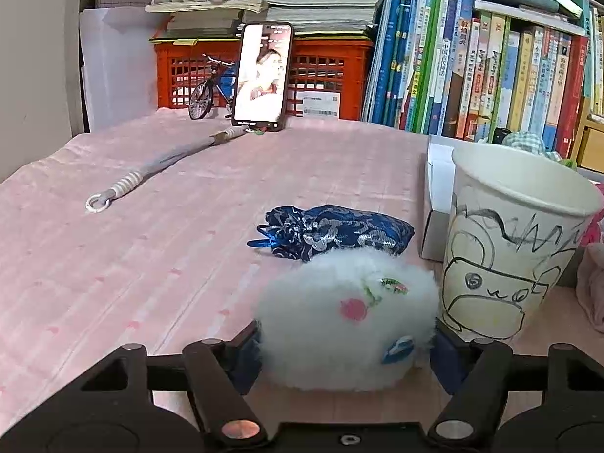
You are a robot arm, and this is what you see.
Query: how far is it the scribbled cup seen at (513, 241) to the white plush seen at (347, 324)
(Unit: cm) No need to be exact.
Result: 7 centimetres
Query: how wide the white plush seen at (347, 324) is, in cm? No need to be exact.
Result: 7 centimetres
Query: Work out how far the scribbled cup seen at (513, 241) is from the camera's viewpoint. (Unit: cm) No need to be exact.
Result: 13 centimetres
